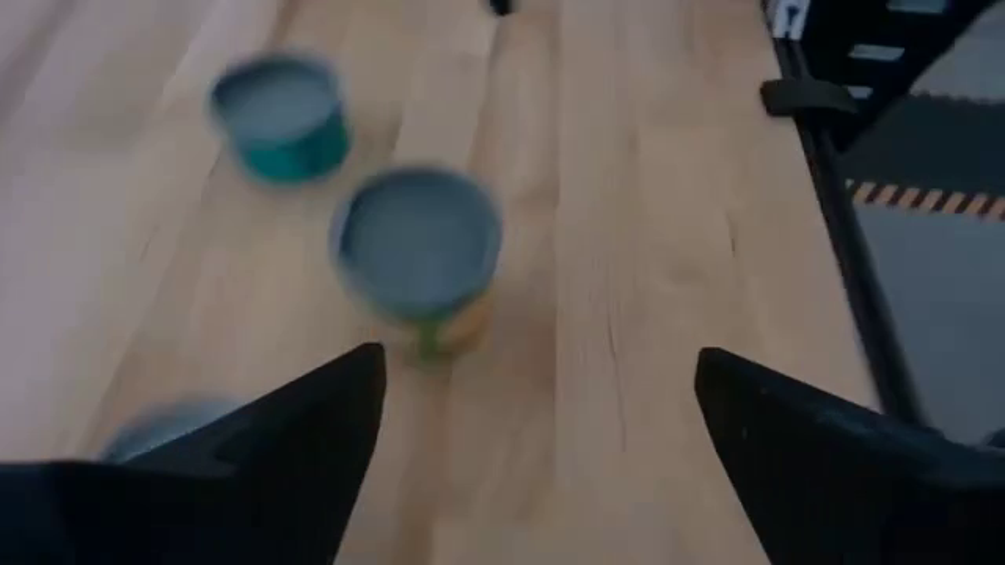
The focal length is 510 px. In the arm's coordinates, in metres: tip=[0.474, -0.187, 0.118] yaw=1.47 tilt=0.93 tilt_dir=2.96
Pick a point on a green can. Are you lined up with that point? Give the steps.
Green can: at (420, 244)
Going straight down, the gripper lands at: (503, 487)
Gap right in the image ≈ -0.038 m
Gap up in the image ≈ 0.077 m
Image right, in the arm's axes = (cos(yaw), sin(yaw)) = (cos(1.47), sin(1.47)) = (0.101, 0.995)
Image up, in the arm's axes = (-sin(yaw), cos(yaw)) = (-0.995, 0.101)
Move = gap right × image right + gap up × image up = -0.038 × (0.101, 0.995) + 0.077 × (-0.995, 0.101) = (-0.080, -0.030) m
New position = tip + move = (0.474, -0.187) + (-0.080, -0.030) = (0.394, -0.217) m
Distance to move = √((-0.080)² + (-0.030)²) = 0.085 m
Lined up (within 0.02 m)? 0.085 ≥ 0.02, so no
